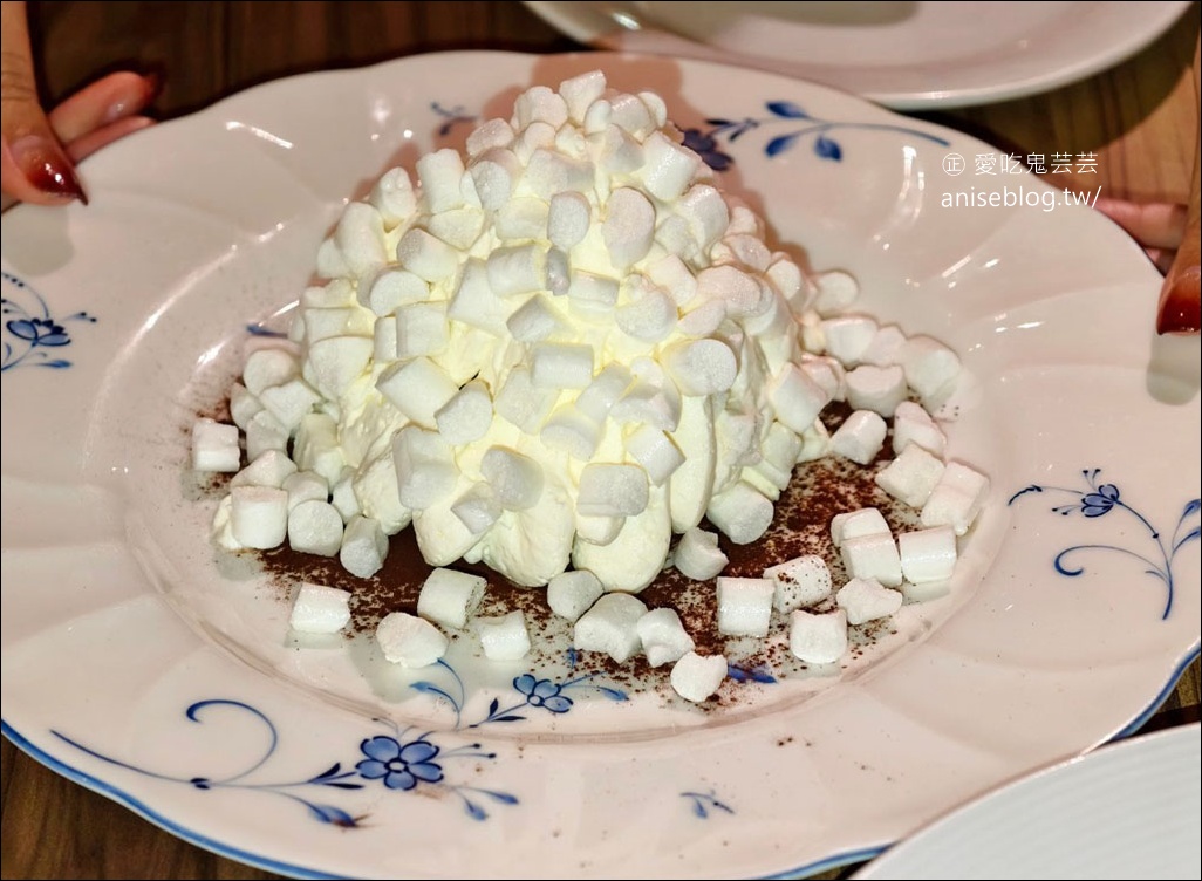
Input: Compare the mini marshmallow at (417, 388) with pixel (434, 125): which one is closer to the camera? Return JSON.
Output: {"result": "mini marshmallow at (417, 388)"}
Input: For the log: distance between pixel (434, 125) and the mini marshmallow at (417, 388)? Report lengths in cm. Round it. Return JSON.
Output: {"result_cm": 12}
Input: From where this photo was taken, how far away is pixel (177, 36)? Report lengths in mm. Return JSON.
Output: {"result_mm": 641}
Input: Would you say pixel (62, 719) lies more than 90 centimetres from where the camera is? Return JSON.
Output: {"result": false}
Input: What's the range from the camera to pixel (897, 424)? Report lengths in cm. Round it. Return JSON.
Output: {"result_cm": 51}
